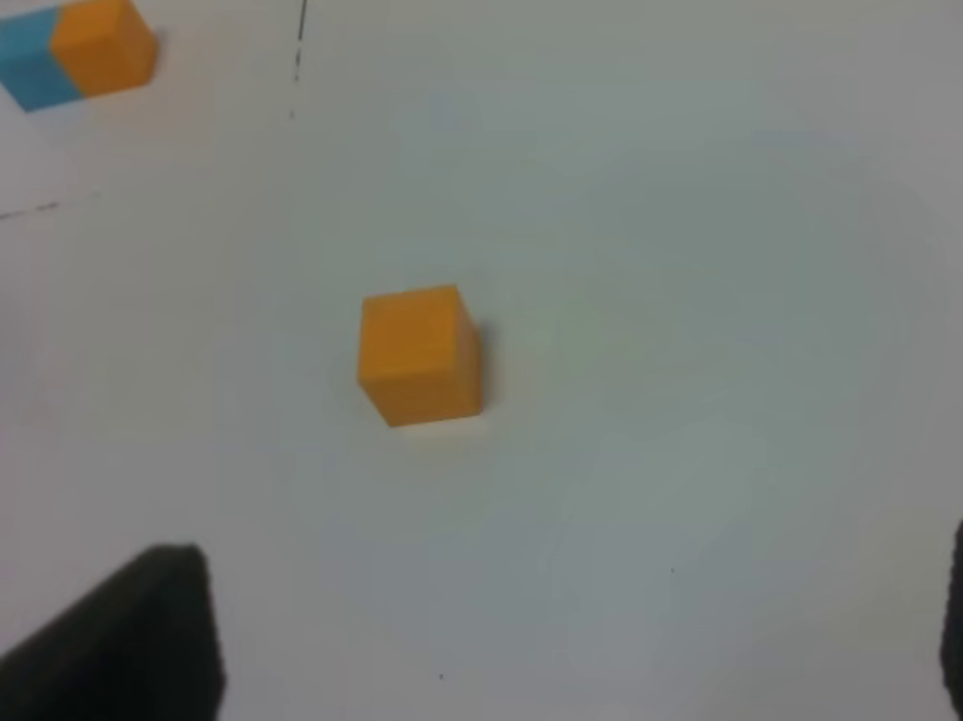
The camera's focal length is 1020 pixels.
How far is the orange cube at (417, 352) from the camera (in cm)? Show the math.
Physical span ≈ 4.8 cm
Endpoints: (409, 292), (427, 422)
Apparent span = √((427 - 409)² + (422 - 292)²) = 131 px
Distance = focal length · physical span / apparent span = 1020 · 4.8 / 131 = 37.4 cm
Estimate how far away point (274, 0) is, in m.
0.55
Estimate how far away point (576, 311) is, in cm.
39.0
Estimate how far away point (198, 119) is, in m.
0.50
